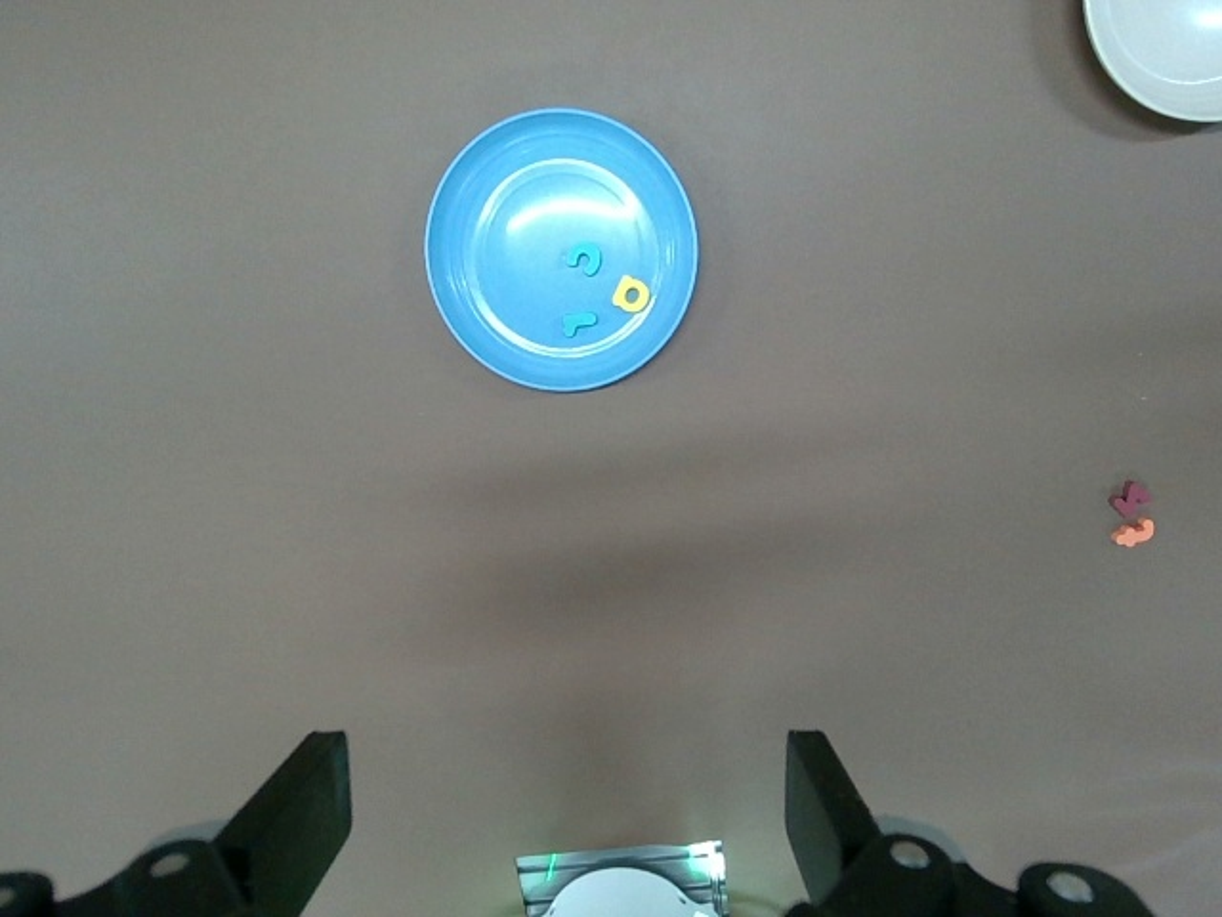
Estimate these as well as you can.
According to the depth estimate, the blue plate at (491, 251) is 22 inches from the camera.
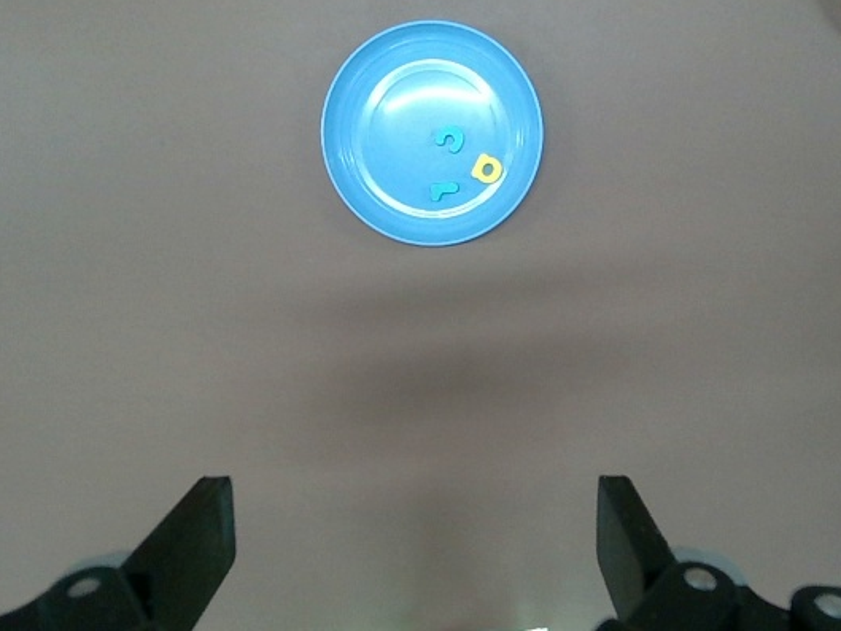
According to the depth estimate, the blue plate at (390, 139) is 22 inches from the camera.
